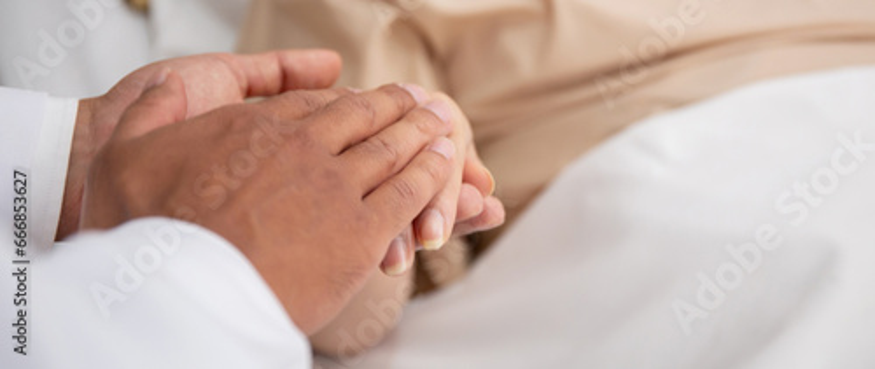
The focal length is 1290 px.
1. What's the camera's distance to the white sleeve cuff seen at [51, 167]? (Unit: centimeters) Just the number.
64.1
